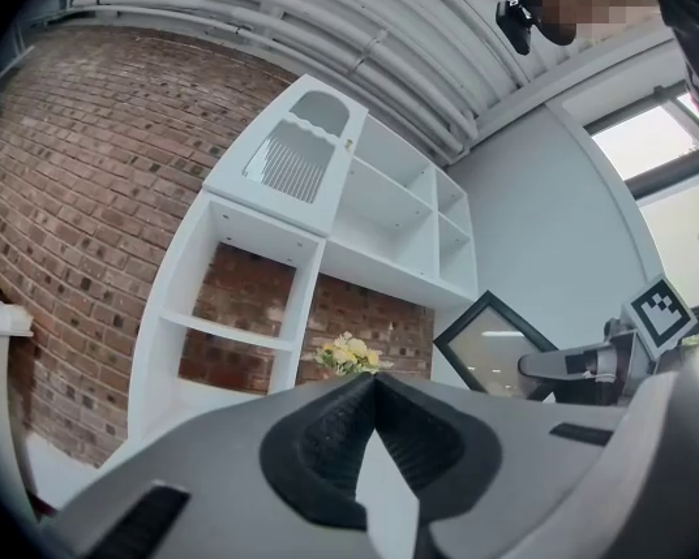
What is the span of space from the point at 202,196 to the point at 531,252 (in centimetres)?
134.2

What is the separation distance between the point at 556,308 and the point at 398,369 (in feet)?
2.65

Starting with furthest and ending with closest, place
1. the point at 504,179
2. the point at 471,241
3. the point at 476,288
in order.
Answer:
the point at 504,179 → the point at 471,241 → the point at 476,288

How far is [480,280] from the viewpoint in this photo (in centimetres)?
102.9

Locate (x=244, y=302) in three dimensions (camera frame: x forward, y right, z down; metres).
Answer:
(0.613, -0.343, 0.077)

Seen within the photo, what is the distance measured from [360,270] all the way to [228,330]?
15.61 inches

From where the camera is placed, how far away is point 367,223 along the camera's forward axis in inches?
32.63

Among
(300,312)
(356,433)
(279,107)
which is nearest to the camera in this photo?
(356,433)

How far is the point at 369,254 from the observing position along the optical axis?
0.51 metres

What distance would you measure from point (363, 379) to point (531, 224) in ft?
4.21

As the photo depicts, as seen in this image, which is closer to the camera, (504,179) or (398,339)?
(398,339)

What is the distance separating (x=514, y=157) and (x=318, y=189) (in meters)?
1.49

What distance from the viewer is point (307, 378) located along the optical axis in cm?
65.1

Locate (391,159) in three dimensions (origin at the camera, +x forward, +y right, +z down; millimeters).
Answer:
(828, 191, -573)

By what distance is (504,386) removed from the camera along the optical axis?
6.85 inches

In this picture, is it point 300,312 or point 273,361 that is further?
point 273,361

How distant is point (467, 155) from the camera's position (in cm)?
138.2

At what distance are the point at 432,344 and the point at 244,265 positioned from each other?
963 millimetres

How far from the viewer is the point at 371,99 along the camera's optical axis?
3.390ft

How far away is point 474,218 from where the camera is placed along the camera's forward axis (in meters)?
1.19

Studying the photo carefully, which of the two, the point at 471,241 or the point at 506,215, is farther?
the point at 506,215

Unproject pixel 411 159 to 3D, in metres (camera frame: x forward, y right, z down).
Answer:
(0.811, 0.283, -0.573)

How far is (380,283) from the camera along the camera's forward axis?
694 millimetres
